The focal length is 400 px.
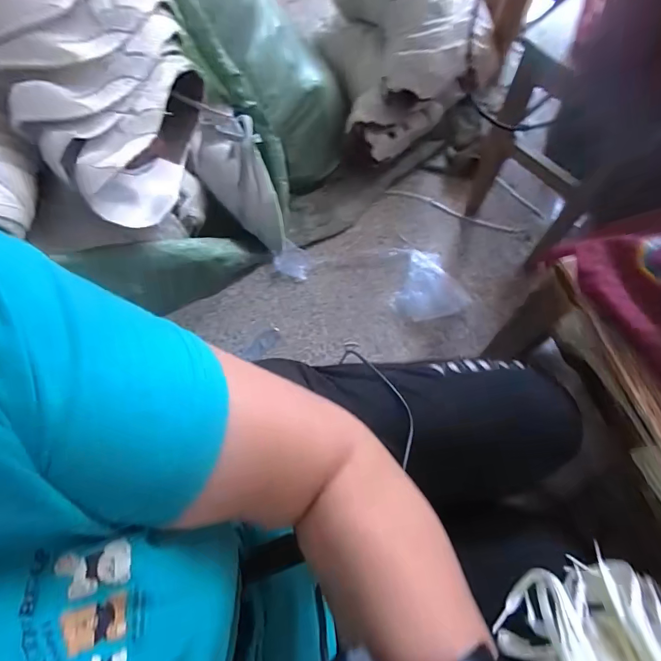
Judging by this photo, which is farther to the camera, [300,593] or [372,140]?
[372,140]

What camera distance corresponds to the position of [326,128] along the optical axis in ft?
3.103

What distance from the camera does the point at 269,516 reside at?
213 mm

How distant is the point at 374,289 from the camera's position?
921mm

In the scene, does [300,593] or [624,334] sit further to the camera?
[624,334]

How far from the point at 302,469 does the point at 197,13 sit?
0.551 metres

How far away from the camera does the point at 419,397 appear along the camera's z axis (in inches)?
15.18

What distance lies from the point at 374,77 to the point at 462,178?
0.301 metres

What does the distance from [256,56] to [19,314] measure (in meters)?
0.874

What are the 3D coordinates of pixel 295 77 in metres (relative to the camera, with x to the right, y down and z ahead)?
(-0.066, -0.513, 0.853)

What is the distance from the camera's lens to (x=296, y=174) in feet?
3.170

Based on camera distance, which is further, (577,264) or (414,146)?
(414,146)

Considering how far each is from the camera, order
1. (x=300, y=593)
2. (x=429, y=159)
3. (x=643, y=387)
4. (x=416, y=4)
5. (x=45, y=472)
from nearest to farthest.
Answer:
(x=45, y=472)
(x=300, y=593)
(x=643, y=387)
(x=416, y=4)
(x=429, y=159)

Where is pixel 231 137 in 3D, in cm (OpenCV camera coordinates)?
(-12.3, -24.6, 54.1)

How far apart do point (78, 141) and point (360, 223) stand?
26.86 inches

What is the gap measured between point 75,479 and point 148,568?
0.057m

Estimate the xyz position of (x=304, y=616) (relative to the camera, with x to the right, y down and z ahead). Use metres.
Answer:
(-0.018, 0.215, 0.289)

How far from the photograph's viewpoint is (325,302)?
3.007ft

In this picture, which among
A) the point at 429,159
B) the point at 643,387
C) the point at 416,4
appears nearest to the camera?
the point at 643,387

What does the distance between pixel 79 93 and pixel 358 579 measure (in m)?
0.441

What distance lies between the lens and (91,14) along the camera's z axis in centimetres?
39.0

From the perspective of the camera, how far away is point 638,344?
0.333 metres

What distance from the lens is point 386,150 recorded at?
3.133 feet
